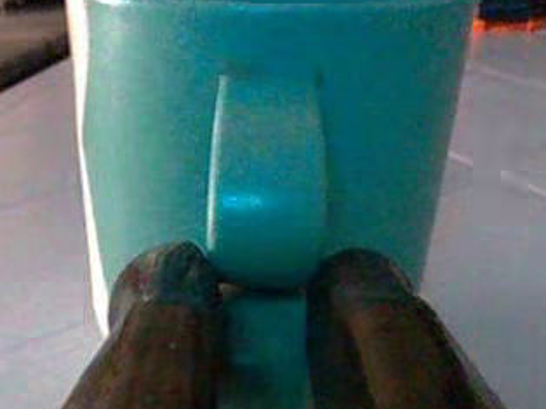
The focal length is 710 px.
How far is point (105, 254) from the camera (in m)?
0.13
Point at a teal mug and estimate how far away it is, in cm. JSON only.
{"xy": [266, 107], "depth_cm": 9.6}
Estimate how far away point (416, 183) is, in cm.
11.9
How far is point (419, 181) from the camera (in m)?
0.12
